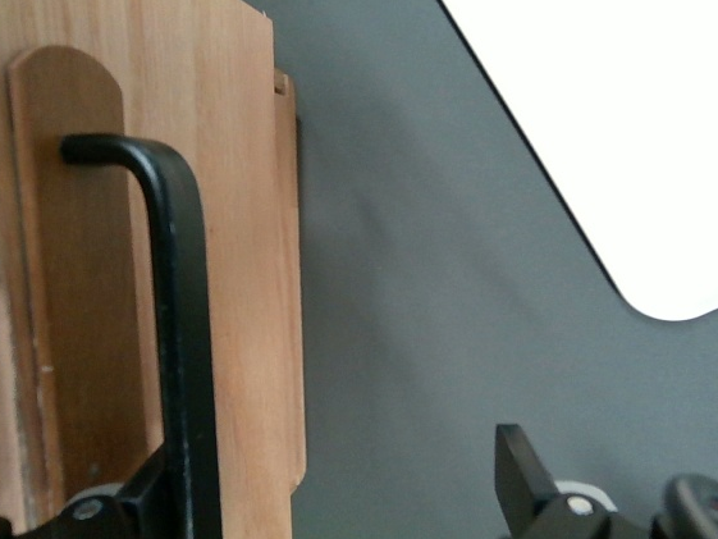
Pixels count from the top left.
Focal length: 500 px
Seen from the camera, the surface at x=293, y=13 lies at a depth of 387 mm.
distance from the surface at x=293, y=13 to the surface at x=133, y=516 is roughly 378 mm
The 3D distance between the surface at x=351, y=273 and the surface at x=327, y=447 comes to 159 mm.
